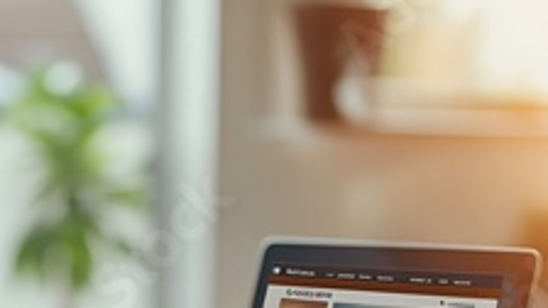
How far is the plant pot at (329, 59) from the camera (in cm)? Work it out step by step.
Edge pixels: (331, 0), (331, 120)
True size ≈ 30.3 cm
Size in pixels = 120 − 0 = 120 px
Focal length ≈ 1430 px
Distance from the camera = focal length × true size ÷ size in pixels = 1430 × 30.3 ÷ 120 = 361.1 cm
